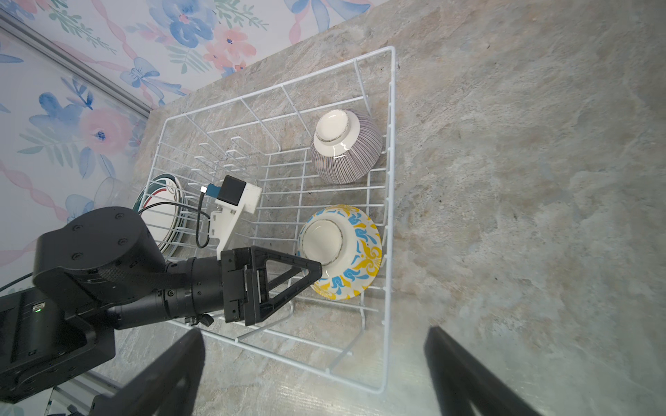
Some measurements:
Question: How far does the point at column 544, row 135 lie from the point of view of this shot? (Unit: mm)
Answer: 277 mm.

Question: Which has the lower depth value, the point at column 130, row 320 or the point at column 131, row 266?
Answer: The point at column 131, row 266.

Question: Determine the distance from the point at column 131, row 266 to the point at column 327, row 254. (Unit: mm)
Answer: 179 mm.

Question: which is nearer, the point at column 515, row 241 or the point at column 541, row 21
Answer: The point at column 515, row 241.

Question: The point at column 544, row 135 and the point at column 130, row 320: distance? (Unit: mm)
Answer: 490 mm.

